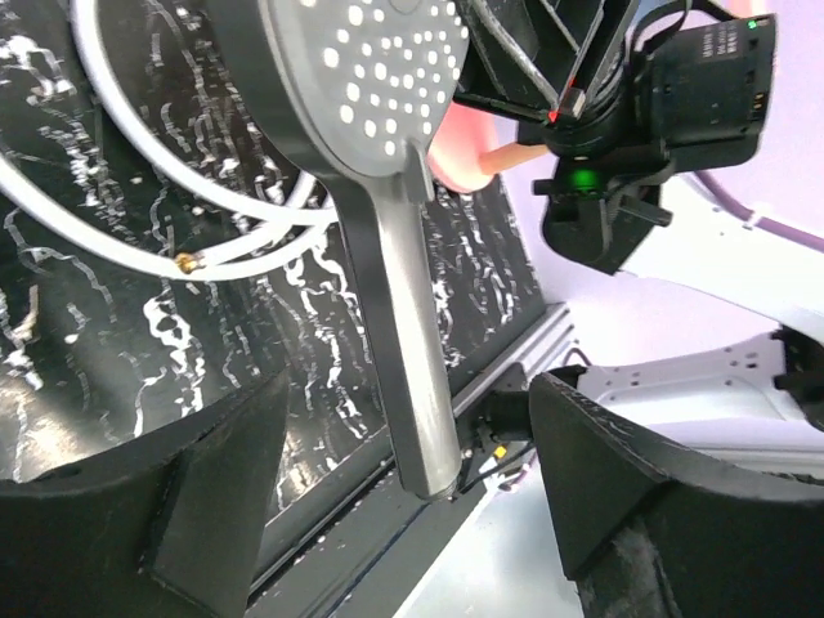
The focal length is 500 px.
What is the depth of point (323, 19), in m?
0.092
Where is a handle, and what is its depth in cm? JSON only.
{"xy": [381, 225], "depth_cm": 14.6}
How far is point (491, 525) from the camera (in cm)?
63.5
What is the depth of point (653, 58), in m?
0.248
